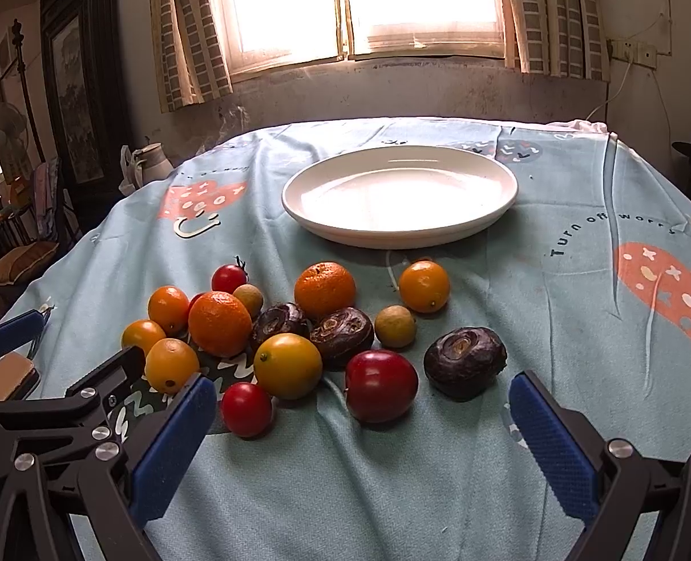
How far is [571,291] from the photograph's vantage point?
22.4 centimetres

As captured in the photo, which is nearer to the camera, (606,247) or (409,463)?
(409,463)

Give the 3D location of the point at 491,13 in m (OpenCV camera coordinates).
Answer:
(0.464, -0.879, 0.832)

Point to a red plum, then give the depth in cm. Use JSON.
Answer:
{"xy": [382, 393], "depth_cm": 16.6}

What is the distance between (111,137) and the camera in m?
1.290

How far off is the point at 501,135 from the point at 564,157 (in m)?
0.121

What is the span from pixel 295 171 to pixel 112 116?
1.420m

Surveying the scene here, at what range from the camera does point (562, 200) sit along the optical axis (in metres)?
0.324

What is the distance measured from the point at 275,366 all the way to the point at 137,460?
0.117 metres

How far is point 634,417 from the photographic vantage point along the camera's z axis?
0.133 metres

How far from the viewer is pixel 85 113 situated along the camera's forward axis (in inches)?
47.38

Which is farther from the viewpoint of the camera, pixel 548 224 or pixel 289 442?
pixel 548 224

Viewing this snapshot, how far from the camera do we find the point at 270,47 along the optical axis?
1.124m

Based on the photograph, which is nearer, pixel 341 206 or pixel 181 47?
pixel 341 206

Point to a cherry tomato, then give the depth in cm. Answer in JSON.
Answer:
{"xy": [246, 409], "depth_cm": 17.5}

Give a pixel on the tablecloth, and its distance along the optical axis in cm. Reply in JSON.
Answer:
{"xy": [598, 337], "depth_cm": 18.3}

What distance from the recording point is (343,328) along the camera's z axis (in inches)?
8.46

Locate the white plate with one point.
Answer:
(484, 212)

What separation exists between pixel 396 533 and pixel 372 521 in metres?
0.012

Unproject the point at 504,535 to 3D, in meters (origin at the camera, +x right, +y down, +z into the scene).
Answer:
(0.068, 0.113, 0.112)

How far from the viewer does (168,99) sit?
1.099 metres
